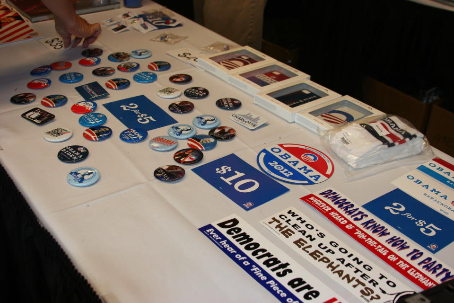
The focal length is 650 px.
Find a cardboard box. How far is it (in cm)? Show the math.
Position in the image: (293, 98)
Endpoints: (254, 102), (339, 94)
Apparent size = √((339 - 254)² + (102 - 94)²) = 85 px
Physical size ≈ 17.5 cm
Depth = focal length · physical size / apparent size = 650 · 17.5 / 85 = 133.8 cm
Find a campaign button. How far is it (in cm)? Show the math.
Position in the image: (83, 176)
Endpoints: (66, 179), (100, 174)
Apparent size = √((100 - 66)² + (179 - 174)²) = 34 px
Physical size ≈ 5.7 cm
Depth = focal length · physical size / apparent size = 650 · 5.7 / 34 = 109.0 cm
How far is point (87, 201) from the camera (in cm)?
106.1
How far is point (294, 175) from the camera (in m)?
1.133
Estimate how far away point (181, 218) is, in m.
1.037
